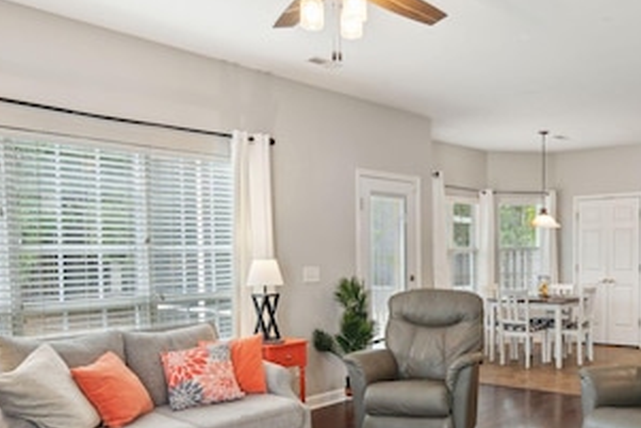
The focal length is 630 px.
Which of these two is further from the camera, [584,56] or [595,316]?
[595,316]

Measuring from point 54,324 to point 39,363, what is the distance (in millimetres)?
897

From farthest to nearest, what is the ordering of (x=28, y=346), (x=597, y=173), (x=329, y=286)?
(x=597, y=173) > (x=329, y=286) > (x=28, y=346)

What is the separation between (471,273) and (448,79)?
4.32m

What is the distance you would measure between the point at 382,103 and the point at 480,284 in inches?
150

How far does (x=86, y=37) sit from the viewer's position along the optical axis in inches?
172

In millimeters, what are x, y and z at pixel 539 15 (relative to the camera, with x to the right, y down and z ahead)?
(1304, -1172, 3591)

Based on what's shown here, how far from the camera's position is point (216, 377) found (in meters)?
3.80

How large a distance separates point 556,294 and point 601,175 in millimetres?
2156

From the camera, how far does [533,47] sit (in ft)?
13.7

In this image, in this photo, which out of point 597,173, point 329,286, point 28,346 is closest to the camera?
point 28,346

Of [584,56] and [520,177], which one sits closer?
[584,56]

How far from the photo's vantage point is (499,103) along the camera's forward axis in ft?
19.2

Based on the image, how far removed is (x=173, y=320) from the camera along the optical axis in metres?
4.74

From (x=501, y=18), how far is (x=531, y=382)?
3698 mm

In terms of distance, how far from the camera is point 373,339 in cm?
584

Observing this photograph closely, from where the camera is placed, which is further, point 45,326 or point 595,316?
point 595,316

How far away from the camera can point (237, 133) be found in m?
4.98

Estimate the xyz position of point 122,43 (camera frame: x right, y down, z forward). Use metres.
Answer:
(-1.24, -1.10, 4.52)

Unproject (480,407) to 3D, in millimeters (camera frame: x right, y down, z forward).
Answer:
(1334, 1614, 5009)

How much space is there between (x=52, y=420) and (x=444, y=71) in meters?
3.46

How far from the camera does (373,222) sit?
20.0 feet

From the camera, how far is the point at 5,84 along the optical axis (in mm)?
4037
